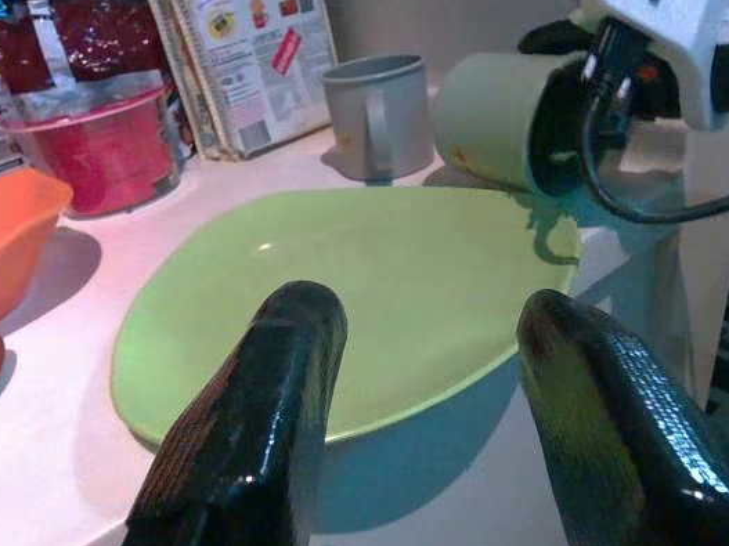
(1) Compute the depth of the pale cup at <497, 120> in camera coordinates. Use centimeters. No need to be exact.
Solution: 31 cm
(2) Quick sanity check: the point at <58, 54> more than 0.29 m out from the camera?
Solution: yes
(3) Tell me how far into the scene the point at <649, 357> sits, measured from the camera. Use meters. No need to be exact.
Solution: 0.07 m
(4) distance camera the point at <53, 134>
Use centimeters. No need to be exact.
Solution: 43 cm
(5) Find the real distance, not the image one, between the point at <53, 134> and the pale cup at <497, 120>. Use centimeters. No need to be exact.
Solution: 33 cm
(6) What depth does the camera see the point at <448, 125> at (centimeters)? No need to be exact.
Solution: 34 cm
